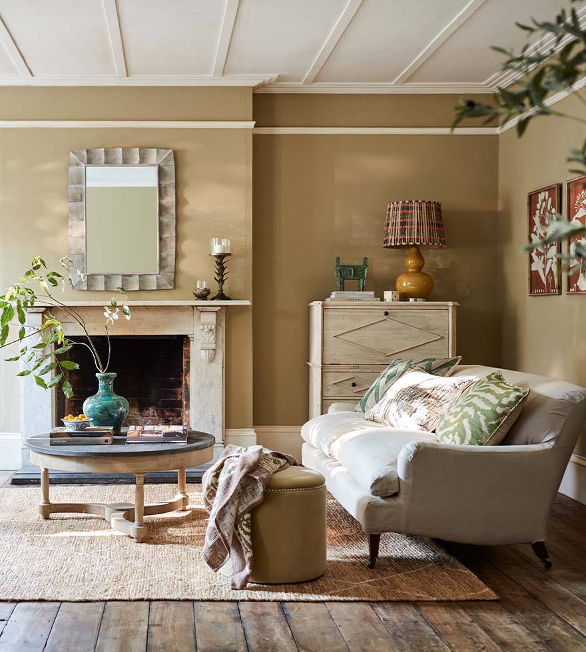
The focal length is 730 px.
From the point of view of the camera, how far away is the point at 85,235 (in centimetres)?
531

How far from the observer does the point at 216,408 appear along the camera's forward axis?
532cm

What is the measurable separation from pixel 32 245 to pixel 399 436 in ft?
10.4

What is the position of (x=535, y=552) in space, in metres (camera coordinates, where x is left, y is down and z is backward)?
(-1.06, 0.99, -3.20)

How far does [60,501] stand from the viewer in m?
4.27

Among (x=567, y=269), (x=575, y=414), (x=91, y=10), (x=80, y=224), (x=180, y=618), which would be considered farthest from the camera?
(x=80, y=224)

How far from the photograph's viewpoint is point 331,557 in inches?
128

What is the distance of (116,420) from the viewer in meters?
3.90

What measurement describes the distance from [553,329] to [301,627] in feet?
9.72

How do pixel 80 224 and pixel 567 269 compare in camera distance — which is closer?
pixel 567 269

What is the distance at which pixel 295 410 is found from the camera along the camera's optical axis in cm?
565

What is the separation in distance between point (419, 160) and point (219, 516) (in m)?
3.66

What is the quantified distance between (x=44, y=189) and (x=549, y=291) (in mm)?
3599

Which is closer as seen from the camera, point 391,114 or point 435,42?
point 435,42

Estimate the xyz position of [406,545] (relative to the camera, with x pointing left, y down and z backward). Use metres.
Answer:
(-0.53, 1.03, -3.45)

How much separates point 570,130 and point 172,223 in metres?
2.75

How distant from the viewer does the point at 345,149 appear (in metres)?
5.62

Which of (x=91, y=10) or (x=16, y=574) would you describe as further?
(x=91, y=10)

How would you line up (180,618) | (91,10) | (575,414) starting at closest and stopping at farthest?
1. (180,618)
2. (575,414)
3. (91,10)

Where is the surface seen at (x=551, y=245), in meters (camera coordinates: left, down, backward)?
(-1.65, -0.52, -4.70)

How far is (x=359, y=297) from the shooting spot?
5238 mm

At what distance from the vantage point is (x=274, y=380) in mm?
5629

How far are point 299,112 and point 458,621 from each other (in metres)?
4.07
